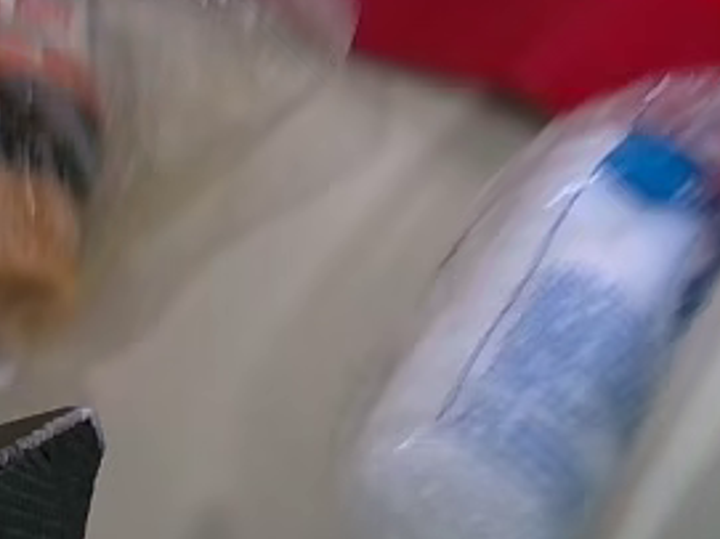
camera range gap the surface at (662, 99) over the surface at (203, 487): 3 cm
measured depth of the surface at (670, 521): 13 cm
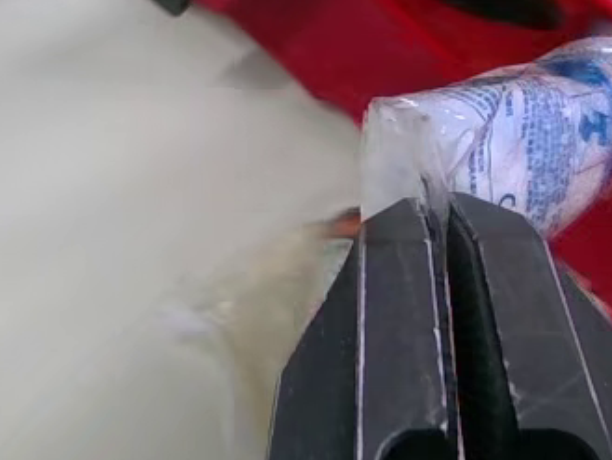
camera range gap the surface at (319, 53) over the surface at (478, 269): 12 cm
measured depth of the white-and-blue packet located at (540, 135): 13 cm
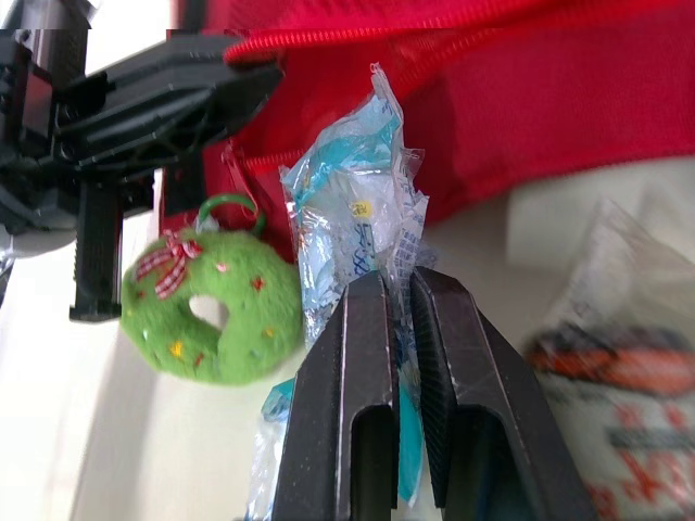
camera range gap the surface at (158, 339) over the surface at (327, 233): 4 cm
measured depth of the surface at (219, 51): 12 cm
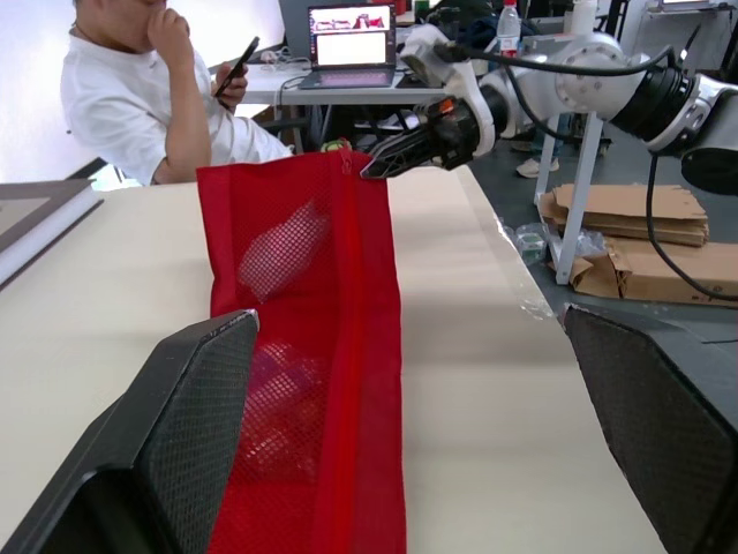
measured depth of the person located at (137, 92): 91 cm
